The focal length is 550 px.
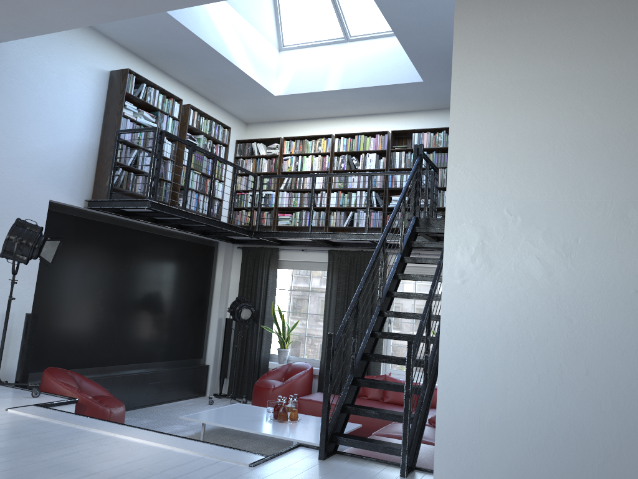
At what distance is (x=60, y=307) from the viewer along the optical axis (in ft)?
20.5

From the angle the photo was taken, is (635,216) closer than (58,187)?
Yes

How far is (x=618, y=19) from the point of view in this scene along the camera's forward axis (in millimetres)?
2972

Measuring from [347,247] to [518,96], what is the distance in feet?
17.7

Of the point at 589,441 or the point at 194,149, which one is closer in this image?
the point at 589,441

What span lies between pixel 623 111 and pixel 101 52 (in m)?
5.80

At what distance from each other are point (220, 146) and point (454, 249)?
5900 millimetres

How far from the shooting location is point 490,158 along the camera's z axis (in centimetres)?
312

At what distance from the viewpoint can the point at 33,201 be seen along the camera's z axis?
5808 mm

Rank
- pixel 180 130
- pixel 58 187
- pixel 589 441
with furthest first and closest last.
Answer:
1. pixel 180 130
2. pixel 58 187
3. pixel 589 441

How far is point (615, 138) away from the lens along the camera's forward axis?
9.43 ft

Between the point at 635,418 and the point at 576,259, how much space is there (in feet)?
2.61

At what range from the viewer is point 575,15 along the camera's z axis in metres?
3.07

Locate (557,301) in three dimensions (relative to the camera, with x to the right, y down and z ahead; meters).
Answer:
(1.23, 0.43, 2.85)

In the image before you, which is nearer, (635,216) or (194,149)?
(635,216)

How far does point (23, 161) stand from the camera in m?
5.69

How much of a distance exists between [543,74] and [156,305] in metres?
6.14

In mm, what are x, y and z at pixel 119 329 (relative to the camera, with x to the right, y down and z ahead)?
(-2552, 1438, 7078)

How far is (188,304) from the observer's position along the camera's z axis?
833 centimetres

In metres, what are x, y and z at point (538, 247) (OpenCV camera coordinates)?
(1.16, 0.16, 2.94)

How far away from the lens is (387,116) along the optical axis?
8.48 meters

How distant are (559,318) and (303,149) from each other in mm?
6259

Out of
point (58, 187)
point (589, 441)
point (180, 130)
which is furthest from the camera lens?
point (180, 130)
